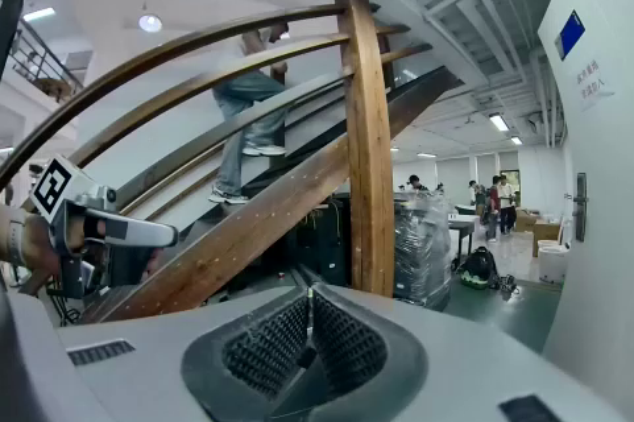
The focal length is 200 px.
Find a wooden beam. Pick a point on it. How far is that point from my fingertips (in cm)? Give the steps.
Where the fingertips would meet: pixel (300, 279), depth: about 10.7 cm
Wooden beam: pixel (372, 169), depth: about 87.2 cm
Forward = object depth - fingertip depth = 87.2 - 10.7 = 76.5 cm
Right of the fingertips: about 27.5 cm
Down from the fingertips: about -12.8 cm
Straight-line distance = sqrt(forward^2 + right^2 + down^2) = sqrt(76.5^2 + 27.5^2 + (-12.8)^2) = 82.3 cm
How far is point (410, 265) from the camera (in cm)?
128.8
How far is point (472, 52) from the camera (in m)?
1.623
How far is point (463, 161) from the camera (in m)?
4.678
